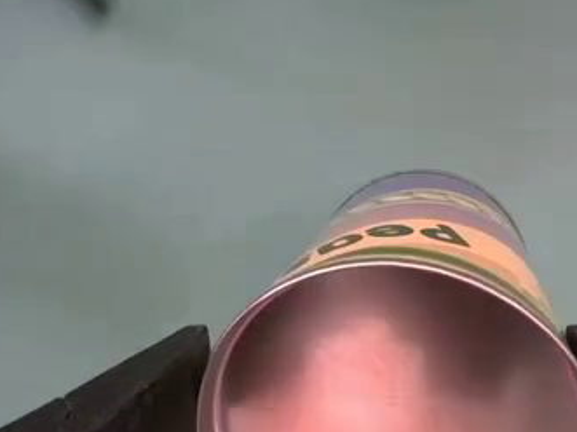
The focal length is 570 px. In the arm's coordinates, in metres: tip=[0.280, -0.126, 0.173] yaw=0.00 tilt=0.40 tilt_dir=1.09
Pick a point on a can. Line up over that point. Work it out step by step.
Can: at (408, 389)
Spot straight below the gripper: (386, 350)
Offset right in the picture ≈ 0.001 m
Offset up in the picture ≈ -0.005 m
Picture right, in the arm's axes = (cos(yaw), sin(yaw)) = (cos(0.00), sin(0.00)) = (1.000, 0.000)
Picture up, in the arm's axes = (-sin(yaw), cos(yaw)) = (0.000, 1.000)
Move = offset right × picture right + offset up × picture up = 0.001 × (1.000, 0.000) + (-0.005) × (0.000, 1.000) = (0.001, -0.005) m
New position = tip + move = (0.280, -0.126) + (0.001, -0.005) = (0.281, -0.131) m
Length of the move = √(0.001² + (-0.005)²) = 0.005 m
Lined up before moving (within 0.02 m)? 0.005 < 0.02, so yes
